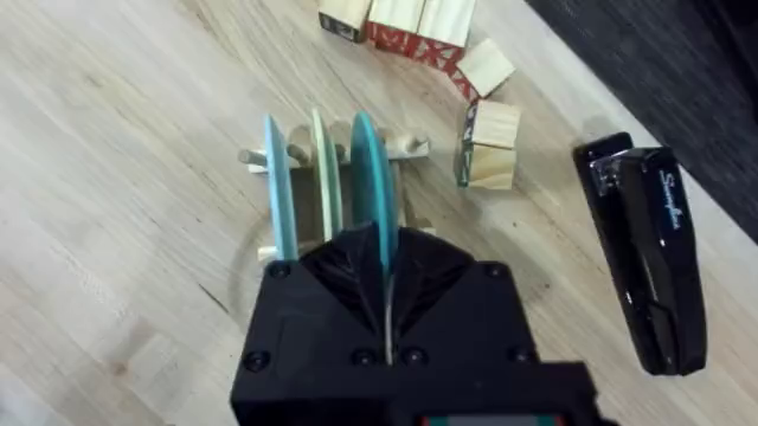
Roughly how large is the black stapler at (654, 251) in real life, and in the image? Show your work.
Physical span ≈ 17.3 cm
Opposite edges: (617, 135), (693, 370)
Span in pixels = √((693 - 617)² + (370 - 135)²) = 247 px
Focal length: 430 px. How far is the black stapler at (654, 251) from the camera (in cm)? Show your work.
Depth = focal length · physical span / span in pixels = 430 · 17.3 / 247 = 30.1 cm
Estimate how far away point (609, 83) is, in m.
1.208
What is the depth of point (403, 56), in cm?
31.3
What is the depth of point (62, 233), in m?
0.307
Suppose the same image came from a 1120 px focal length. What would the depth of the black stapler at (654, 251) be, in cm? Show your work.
Depth = focal length · physical span / span in pixels = 1120 · 17.3 / 247 = 78.4 cm
